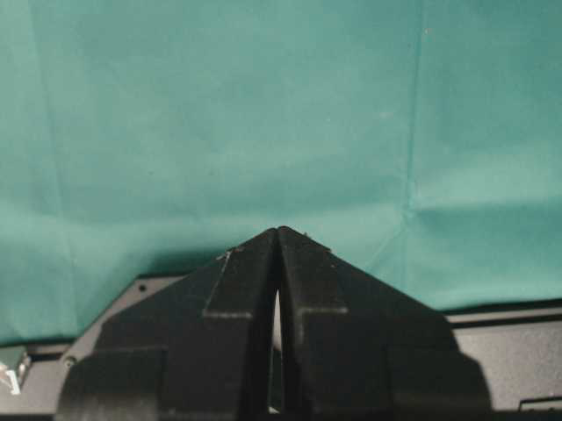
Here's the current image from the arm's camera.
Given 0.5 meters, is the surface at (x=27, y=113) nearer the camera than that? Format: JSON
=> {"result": true}
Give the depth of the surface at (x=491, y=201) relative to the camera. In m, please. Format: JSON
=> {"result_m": 0.306}
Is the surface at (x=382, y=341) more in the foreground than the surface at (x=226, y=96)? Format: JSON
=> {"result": true}
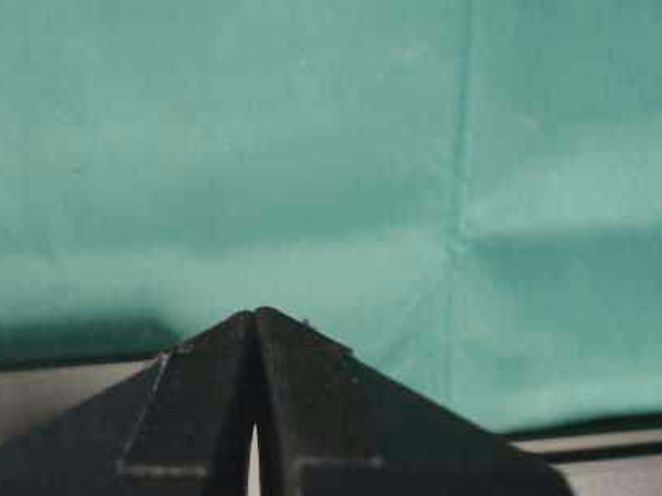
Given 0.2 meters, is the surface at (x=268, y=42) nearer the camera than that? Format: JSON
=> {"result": false}
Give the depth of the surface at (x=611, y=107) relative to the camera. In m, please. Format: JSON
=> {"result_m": 0.362}
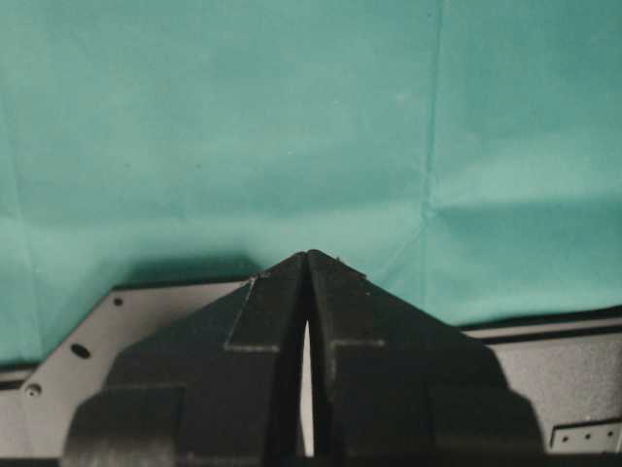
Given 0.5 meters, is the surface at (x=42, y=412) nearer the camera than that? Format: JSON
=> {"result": true}
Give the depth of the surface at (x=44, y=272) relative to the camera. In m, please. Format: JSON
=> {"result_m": 0.347}
